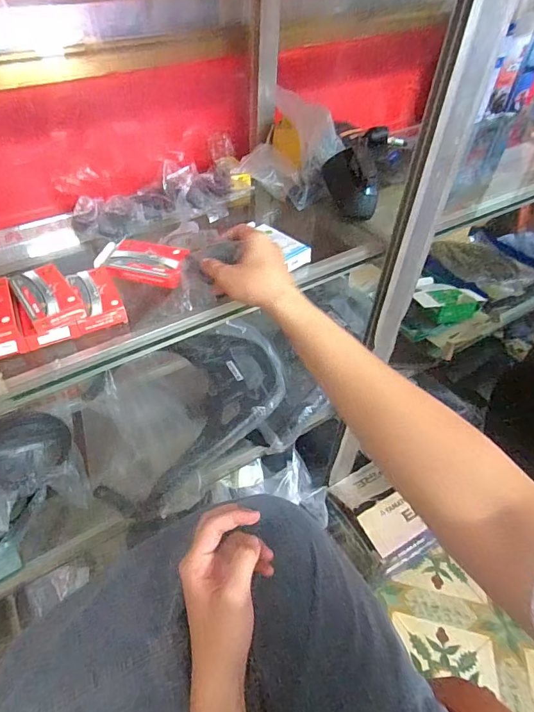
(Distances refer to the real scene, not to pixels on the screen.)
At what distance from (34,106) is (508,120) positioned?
1069mm

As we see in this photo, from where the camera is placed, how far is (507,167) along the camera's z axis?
1.211 metres

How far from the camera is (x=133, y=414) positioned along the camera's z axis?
0.790 m

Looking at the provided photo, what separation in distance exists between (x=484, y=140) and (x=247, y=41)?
27.42 inches

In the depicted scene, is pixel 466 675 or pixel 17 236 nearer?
pixel 17 236

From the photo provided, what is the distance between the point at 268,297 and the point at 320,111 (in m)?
0.446

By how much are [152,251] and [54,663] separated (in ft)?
1.545

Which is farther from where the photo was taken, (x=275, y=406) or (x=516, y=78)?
(x=516, y=78)

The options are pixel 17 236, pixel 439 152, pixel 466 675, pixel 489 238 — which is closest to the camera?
pixel 439 152

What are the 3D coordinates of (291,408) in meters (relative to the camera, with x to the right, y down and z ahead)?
(0.042, 0.097, 0.788)

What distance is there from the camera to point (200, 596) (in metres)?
0.353

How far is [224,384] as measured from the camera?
0.786 meters

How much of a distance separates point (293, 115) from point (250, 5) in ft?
0.554

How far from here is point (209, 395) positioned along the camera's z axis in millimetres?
772

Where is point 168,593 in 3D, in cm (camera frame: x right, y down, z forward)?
(-9.9, 23.5, 41.2)

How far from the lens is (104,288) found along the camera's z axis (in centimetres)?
49.6

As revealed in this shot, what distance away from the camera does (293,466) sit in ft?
3.477

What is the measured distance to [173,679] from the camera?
38.4 centimetres

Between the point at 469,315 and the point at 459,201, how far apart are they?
0.390 m

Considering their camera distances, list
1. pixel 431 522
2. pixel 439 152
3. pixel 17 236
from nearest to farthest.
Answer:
pixel 431 522 < pixel 439 152 < pixel 17 236

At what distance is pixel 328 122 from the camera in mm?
722

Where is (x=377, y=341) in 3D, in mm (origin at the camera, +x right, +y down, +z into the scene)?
(171, -23, 685)

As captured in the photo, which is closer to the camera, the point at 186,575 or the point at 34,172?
the point at 186,575
